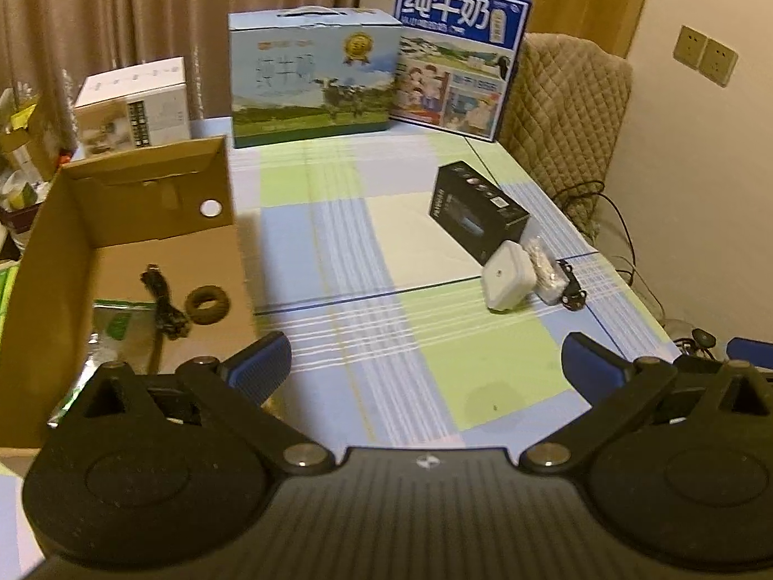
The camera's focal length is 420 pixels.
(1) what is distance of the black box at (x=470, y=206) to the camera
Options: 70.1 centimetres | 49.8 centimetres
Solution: 49.8 centimetres
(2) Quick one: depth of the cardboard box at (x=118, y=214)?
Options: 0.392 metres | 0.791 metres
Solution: 0.392 metres
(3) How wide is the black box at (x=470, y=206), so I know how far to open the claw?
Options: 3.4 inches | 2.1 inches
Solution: 3.4 inches
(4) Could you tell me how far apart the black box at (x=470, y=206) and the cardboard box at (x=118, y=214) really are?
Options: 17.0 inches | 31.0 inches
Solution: 17.0 inches
